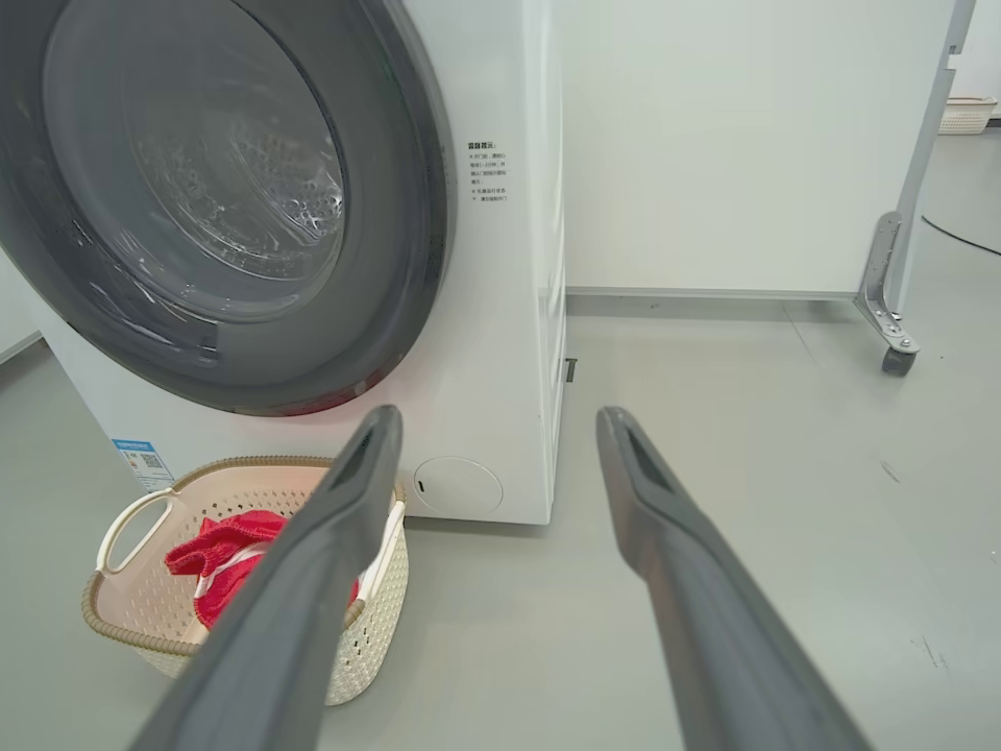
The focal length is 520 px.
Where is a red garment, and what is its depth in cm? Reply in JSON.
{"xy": [226, 535], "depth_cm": 46.0}
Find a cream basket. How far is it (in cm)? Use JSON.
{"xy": [139, 598], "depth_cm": 49.0}
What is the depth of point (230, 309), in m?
0.51
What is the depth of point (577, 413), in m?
0.81
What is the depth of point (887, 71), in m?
0.71
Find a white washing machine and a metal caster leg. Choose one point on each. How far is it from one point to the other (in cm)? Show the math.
White washing machine: at (259, 168), depth ≈ 45.6 cm
Metal caster leg: at (871, 300), depth ≈ 89.4 cm
Difference in the image plane ≈ 89.5 cm
Depth difference = 89.4 - 45.6 = 43.8 cm
Straight-line distance = √(difference in the image plane² + depth difference²) = √(89.5² + 43.8²) = 99.6 cm
